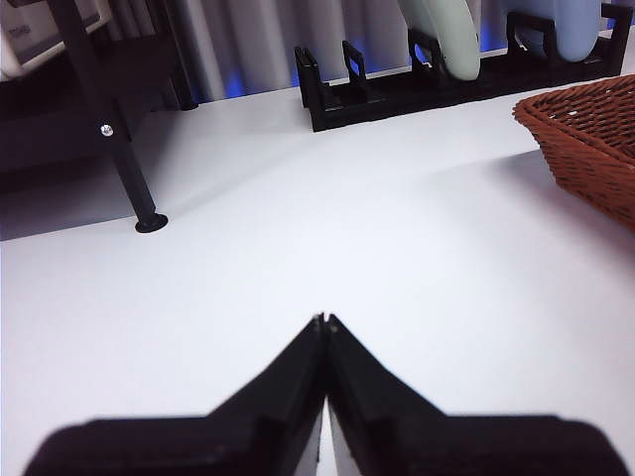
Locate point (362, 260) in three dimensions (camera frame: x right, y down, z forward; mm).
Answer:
(28, 16, 334)

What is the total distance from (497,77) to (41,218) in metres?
0.557

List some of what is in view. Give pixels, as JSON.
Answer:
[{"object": "basket", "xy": [589, 128]}]

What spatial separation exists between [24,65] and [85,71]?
64mm

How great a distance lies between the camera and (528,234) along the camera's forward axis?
0.332 metres

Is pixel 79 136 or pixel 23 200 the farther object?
pixel 23 200

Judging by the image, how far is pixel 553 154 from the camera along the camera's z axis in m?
0.352

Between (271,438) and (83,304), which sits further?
(83,304)

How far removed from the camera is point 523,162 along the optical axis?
1.396ft

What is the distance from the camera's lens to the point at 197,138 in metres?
0.598

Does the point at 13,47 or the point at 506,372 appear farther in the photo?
the point at 13,47

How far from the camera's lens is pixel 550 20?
0.545 m

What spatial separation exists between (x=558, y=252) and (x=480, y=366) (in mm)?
118

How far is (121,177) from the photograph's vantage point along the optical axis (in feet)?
1.254

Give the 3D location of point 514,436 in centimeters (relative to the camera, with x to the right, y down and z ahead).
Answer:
(2.2, 2.4, 5.4)

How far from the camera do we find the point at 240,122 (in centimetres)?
62.8

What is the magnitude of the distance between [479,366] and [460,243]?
0.113 m

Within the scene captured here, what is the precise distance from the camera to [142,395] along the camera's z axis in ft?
0.846
